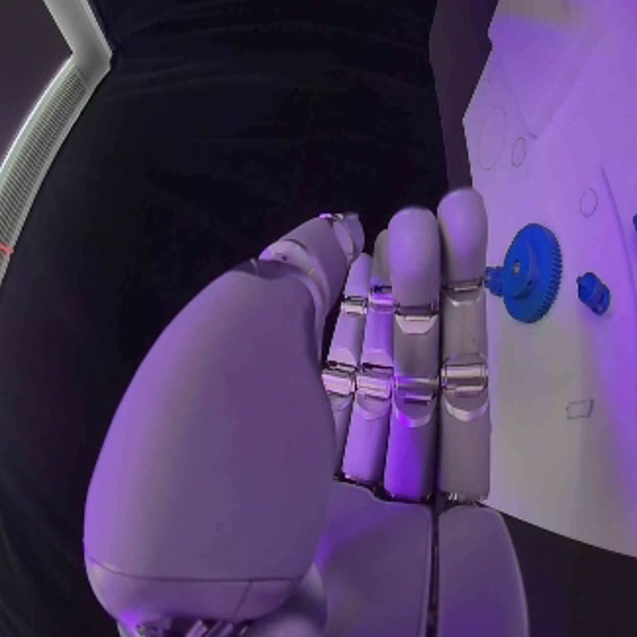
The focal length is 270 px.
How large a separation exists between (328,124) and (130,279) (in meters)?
0.72

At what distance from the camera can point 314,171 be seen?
0.71 m

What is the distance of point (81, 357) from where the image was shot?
59.8cm

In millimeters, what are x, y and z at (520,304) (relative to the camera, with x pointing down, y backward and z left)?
(-9, -174, -159)

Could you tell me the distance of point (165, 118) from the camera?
778 millimetres

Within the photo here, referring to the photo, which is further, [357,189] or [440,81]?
[357,189]

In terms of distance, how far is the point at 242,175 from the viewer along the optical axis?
0.71 m

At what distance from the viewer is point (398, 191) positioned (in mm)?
683

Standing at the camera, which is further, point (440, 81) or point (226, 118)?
point (226, 118)

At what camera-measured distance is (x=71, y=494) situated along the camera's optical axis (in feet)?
1.54

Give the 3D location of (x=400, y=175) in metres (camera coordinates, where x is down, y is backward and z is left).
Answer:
(-0.323, -0.693, -0.238)

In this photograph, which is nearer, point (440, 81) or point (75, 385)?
point (440, 81)

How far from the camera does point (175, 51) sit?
85.3 cm

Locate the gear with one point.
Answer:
(528,269)

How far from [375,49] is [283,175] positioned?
59.4cm

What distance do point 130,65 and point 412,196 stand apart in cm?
143.0

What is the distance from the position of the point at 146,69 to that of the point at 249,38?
1.735 feet

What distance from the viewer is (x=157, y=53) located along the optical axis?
2.831ft
